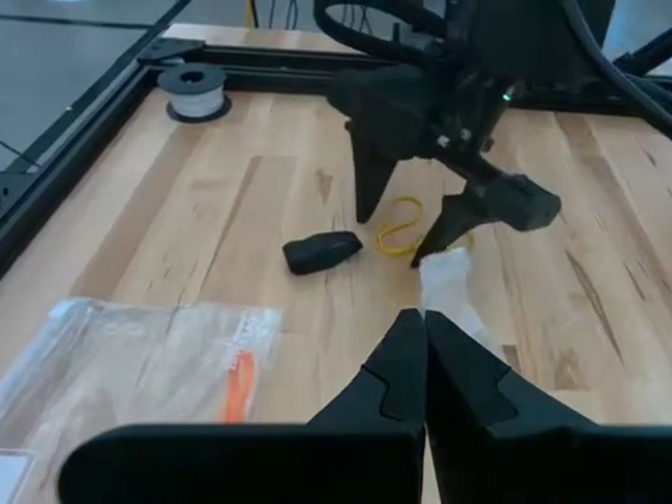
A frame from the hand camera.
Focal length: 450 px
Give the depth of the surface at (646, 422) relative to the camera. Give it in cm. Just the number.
25.1

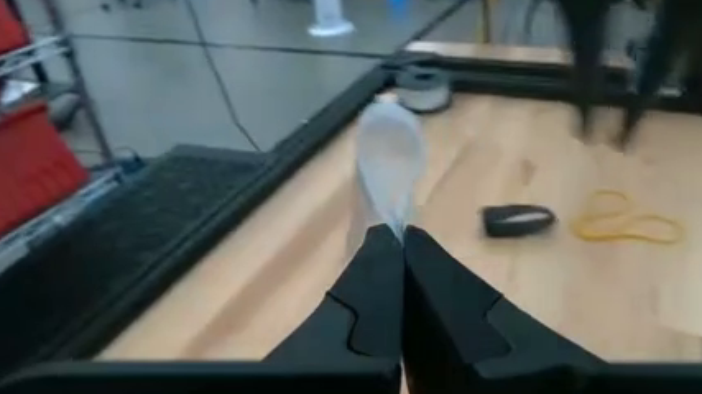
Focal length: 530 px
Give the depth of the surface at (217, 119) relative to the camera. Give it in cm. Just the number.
258.5

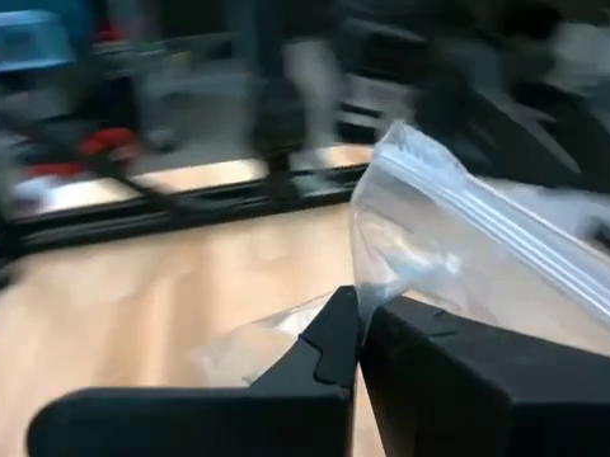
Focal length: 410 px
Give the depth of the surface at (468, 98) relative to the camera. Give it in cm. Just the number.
17.8

